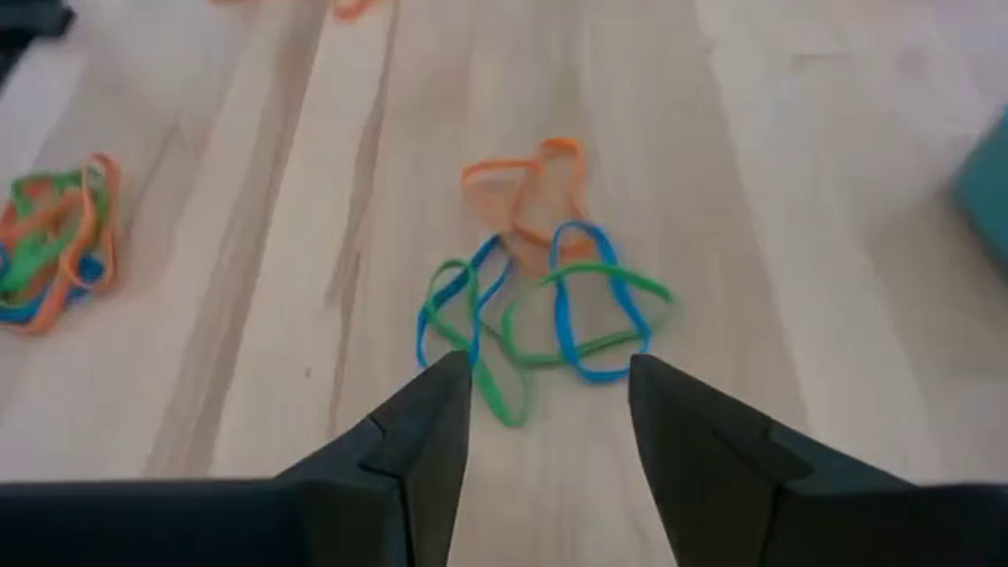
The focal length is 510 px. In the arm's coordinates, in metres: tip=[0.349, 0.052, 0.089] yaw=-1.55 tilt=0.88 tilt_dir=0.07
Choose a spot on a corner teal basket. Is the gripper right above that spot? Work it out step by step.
Corner teal basket: at (982, 183)
Going straight down, the gripper lands at: (551, 459)
Gap right in the image ~ 0.194 m
Gap up in the image ~ 0.111 m
Image right, in the arm's axes = (cos(yaw), sin(yaw)) = (cos(-1.55), sin(-1.55)) = (0.021, -1.000)
Image up, in the arm's axes = (-sin(yaw), cos(yaw)) = (1.000, 0.021)
Move = gap right * image right + gap up * image up = 0.194 * (0.021, -1.000) + 0.111 * (1.000, 0.021) = (0.115, -0.192) m
Target = tip + move = (0.349, 0.052) + (0.115, -0.192) = (0.464, -0.140) m
Length of the move = sqrt(0.115**2 + (-0.192)**2) = 0.224 m
Lined up (within 0.02 m)? 0.224 >= 0.02, so no
